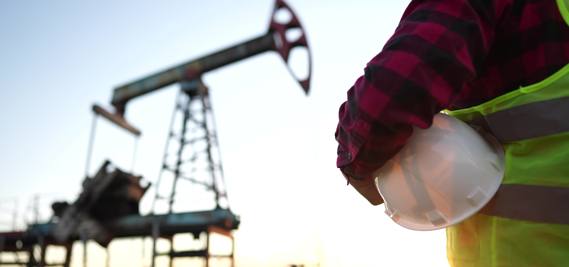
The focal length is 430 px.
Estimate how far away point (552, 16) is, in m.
0.69
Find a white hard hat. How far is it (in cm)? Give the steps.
Location: (441, 175)
Edges: (385, 208), (499, 143)
Apparent span = sqrt((499 - 385)**2 + (208 - 143)**2) = 131 px
Real span ~ 25.0 cm
Depth = focal length * real span / apparent span = 430 * 25.0 / 131 = 82.1 cm
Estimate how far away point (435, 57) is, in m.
0.64
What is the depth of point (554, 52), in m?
0.68
